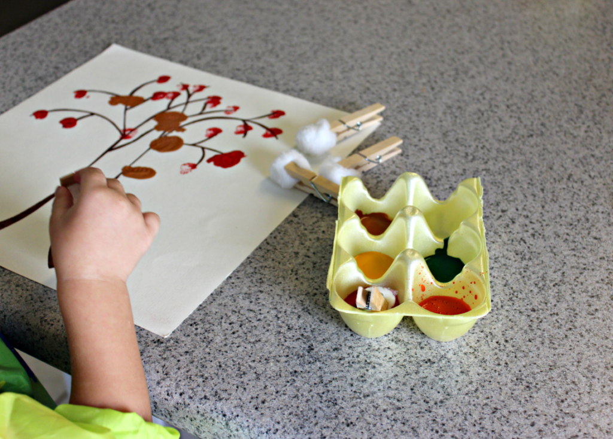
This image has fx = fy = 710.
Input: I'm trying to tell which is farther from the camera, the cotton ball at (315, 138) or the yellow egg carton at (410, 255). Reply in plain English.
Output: Comparing the yellow egg carton at (410, 255) and the cotton ball at (315, 138), the more distant object is the cotton ball.
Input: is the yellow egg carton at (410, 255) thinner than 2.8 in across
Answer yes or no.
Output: No
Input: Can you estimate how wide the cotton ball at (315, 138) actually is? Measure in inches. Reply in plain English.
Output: A grasp on the cotton ball at (315, 138) requires a jaw opening of about 1.3 in.
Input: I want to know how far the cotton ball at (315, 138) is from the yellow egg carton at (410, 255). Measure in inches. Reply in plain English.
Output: The segment joining the cotton ball at (315, 138) and the yellow egg carton at (410, 255) has a length of 6.7 in.
